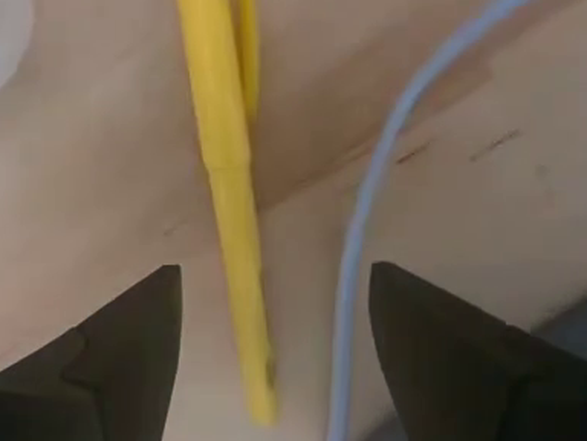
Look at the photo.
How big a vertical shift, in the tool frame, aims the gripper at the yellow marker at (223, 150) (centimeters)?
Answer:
2.5 cm up
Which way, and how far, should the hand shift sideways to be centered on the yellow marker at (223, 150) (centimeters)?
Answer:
1.2 cm left
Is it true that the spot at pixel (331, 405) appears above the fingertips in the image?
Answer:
no
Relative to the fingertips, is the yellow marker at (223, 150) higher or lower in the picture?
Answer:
higher
